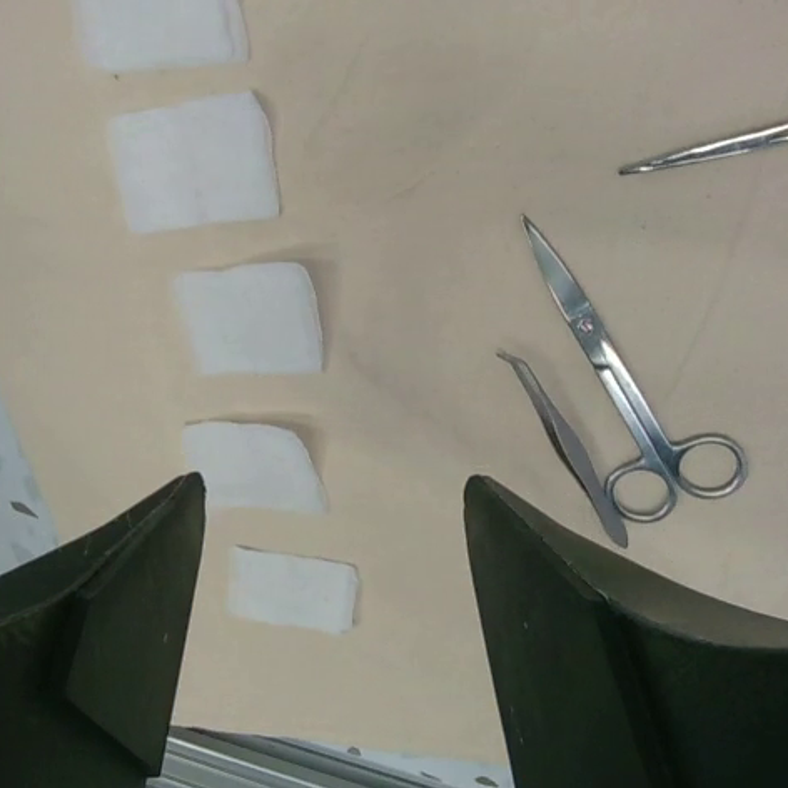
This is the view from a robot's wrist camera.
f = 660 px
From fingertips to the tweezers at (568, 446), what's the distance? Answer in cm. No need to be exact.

15 cm

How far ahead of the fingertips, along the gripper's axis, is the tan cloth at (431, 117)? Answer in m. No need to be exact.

0.14 m

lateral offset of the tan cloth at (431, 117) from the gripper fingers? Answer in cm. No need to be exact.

Right by 3 cm

